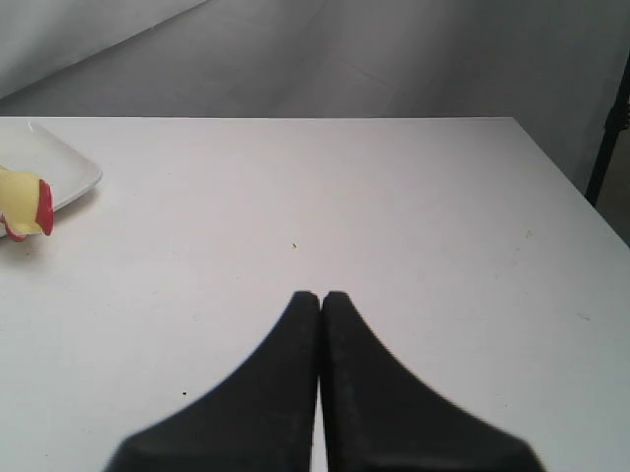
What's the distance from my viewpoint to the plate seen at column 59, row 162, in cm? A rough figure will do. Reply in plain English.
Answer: From where the picture was taken, the plate seen at column 59, row 162 is about 53 cm away.
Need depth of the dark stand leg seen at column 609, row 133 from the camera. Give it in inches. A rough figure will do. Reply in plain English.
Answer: The dark stand leg seen at column 609, row 133 has a depth from the camera of 33 in.
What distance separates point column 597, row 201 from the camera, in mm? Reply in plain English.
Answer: In camera coordinates, point column 597, row 201 has a depth of 909 mm.
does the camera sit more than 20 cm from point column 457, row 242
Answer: yes
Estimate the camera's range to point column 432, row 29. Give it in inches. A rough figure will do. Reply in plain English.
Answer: The distance between the lens and point column 432, row 29 is 31 in.
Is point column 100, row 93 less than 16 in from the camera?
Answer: no
